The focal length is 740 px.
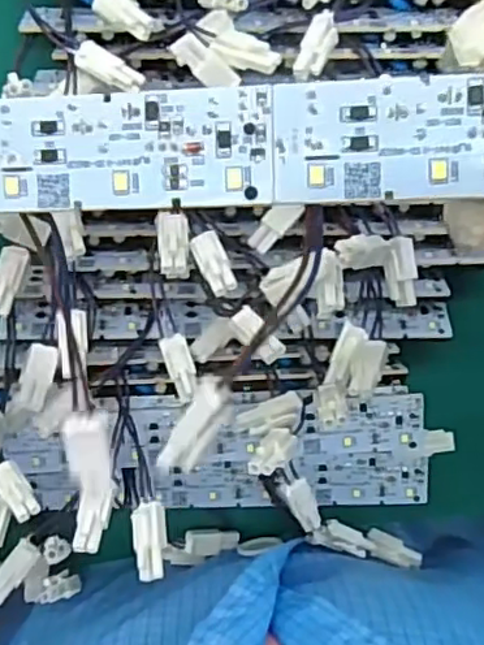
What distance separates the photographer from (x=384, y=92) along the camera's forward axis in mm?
146

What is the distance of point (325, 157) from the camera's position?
14.8cm

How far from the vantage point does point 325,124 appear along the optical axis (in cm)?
14.8

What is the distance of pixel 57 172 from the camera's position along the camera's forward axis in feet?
0.506

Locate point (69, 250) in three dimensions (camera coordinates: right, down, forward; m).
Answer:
(-0.061, -0.025, 0.256)

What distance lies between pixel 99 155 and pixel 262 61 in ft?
0.412

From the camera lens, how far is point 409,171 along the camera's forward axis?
0.481ft

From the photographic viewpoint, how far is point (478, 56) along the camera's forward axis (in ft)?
0.468

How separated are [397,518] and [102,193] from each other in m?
0.283

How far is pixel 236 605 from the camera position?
0.785 ft

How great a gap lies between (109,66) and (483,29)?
0.559ft

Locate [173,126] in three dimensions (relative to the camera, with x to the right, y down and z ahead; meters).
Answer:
(-0.014, -0.040, 0.151)

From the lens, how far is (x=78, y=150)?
0.504 ft

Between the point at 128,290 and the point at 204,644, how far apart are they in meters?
0.144

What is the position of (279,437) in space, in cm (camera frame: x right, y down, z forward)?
(1.2, 3.9, 24.9)

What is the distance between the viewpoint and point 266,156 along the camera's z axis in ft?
0.490

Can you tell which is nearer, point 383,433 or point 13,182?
point 13,182

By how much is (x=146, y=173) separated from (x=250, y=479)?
0.208 metres

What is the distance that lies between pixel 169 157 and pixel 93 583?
0.768ft
